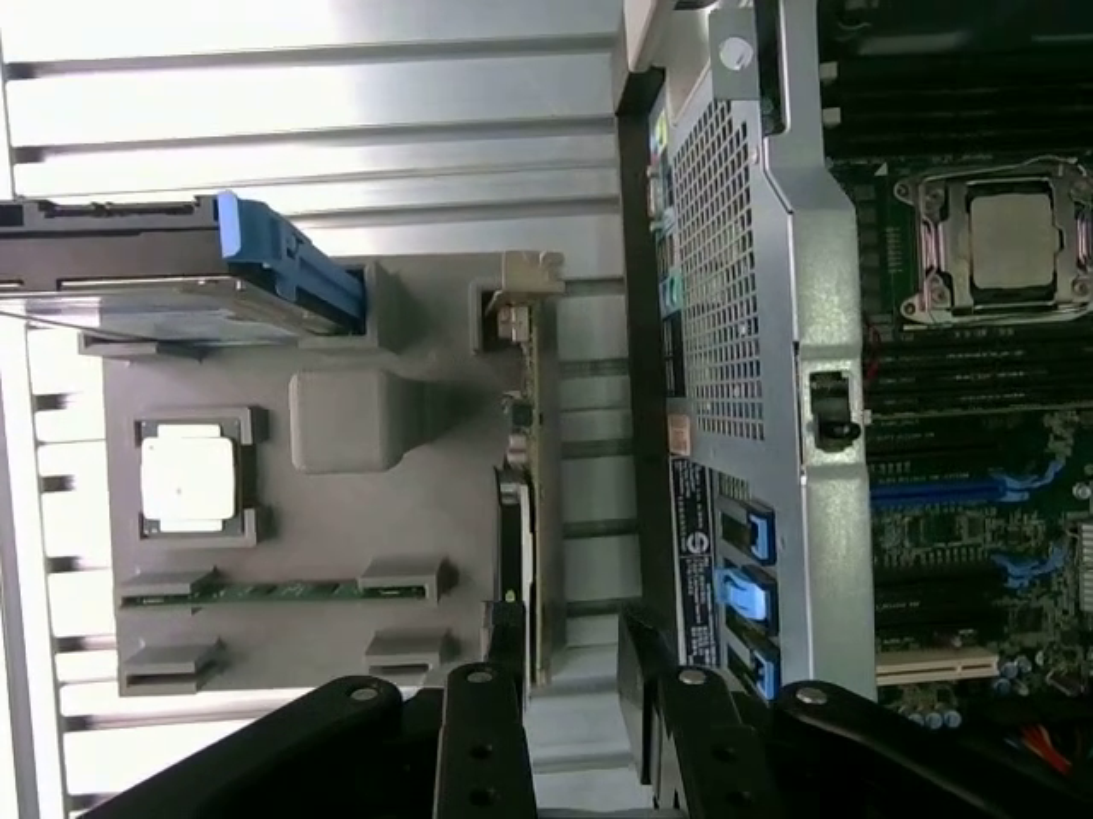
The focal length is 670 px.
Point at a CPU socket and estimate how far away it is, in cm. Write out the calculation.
Position in the image: (1003, 229)
Edges: (992, 167), (1001, 322)
Span in the image = √((1001 - 992)² + (322 - 167)²) = 155 px
Actual span ≈ 7.3 cm
Distance from the camera = focal length × actual span / span in the image = 670 × 7.3 / 155 = 31.6 cm
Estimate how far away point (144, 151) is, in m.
0.326
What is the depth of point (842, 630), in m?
0.165
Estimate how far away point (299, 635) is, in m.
0.325
